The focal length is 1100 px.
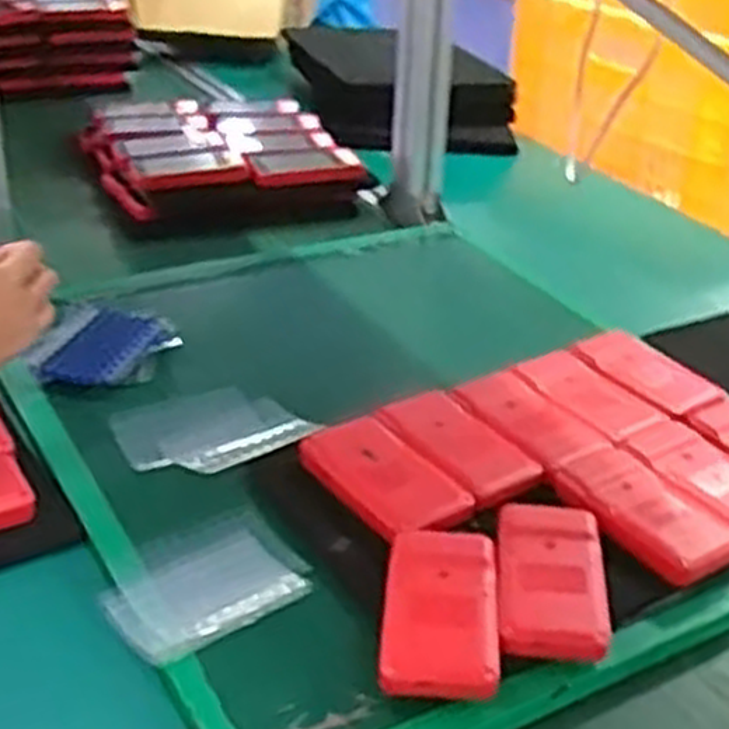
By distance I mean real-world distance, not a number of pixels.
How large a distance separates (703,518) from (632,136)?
1.057m

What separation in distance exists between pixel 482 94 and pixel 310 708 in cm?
110.6

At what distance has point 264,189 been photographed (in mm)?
1251

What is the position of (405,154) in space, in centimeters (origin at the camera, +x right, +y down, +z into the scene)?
(4.7, -23.6, 124.2)

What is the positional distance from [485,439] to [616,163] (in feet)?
3.369

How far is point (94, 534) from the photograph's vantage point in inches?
27.52

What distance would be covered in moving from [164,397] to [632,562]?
1.244ft

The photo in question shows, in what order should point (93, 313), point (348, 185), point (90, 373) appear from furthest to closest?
point (348, 185)
point (93, 313)
point (90, 373)

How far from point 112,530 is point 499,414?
0.914 feet

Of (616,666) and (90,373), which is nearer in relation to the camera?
(616,666)

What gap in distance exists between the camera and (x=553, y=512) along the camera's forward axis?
69.3 cm

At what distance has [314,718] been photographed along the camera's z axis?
57.7 centimetres

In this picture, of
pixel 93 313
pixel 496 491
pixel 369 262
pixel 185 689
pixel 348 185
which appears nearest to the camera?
pixel 185 689

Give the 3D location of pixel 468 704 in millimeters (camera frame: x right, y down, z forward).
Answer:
(56, 180, 580)

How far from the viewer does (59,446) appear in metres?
0.800

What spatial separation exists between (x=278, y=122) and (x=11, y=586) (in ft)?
2.671

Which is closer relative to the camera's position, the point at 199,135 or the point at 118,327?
the point at 118,327

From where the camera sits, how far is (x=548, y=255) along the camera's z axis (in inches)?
55.07

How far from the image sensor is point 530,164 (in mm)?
1521

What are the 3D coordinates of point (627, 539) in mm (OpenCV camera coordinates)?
(166, 110, 684)

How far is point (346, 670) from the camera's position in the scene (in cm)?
59.7

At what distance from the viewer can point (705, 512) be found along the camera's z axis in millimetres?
700

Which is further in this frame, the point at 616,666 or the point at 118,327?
the point at 118,327
